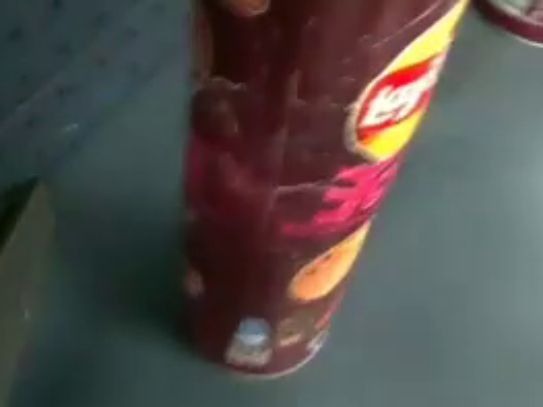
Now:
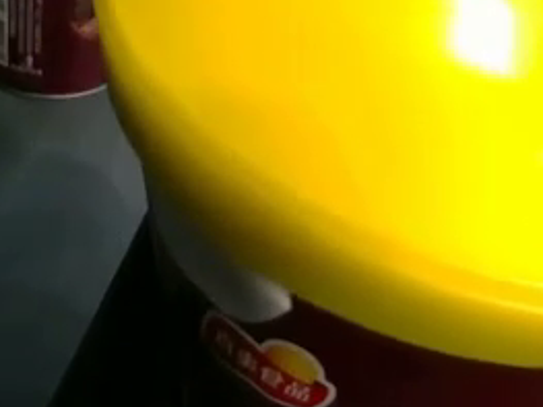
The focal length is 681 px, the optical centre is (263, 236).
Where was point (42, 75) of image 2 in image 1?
out of view
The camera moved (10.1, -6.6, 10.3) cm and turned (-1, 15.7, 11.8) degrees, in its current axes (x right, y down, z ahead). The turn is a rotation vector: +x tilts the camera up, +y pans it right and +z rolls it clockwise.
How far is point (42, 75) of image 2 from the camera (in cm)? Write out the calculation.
In image 1: out of view, so can't triangulate
Depth by eye: about 24.7 cm
